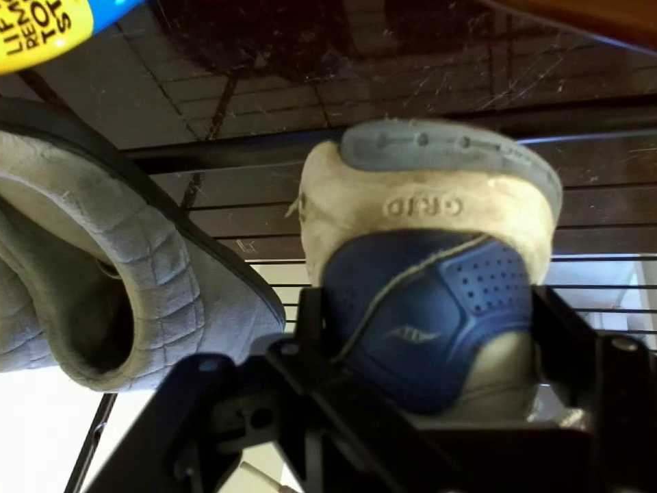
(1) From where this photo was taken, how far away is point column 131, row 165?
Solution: About 9.4 in.
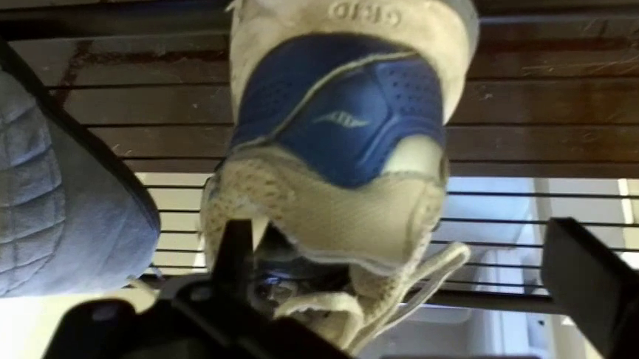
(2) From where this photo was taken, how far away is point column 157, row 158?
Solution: About 23.9 in.
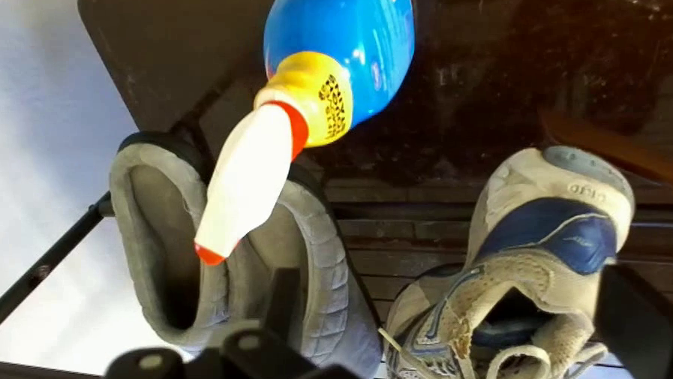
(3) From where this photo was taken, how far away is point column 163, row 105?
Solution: About 24.1 in.
